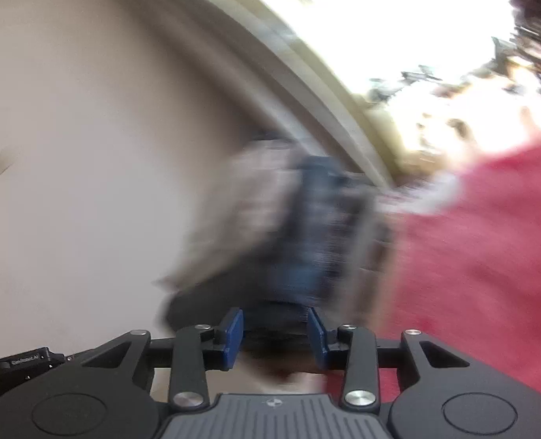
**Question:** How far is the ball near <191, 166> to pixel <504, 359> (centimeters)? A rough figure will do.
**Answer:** not found

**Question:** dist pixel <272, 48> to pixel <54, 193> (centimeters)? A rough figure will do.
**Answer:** 108 cm

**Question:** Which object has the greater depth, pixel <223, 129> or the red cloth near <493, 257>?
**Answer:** pixel <223, 129>

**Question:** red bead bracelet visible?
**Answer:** no

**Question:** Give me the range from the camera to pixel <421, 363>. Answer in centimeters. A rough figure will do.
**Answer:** 6 cm

